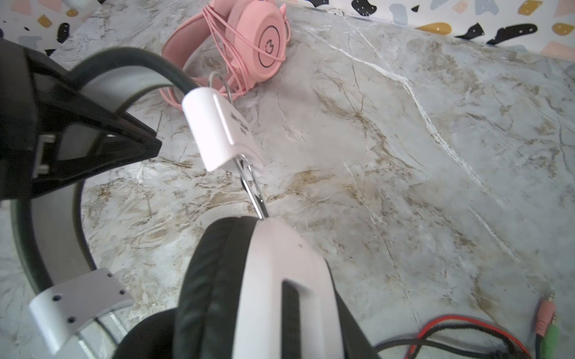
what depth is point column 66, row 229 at 148mm
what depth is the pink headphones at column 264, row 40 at 291mm
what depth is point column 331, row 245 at 251mm
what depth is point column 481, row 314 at 213mm
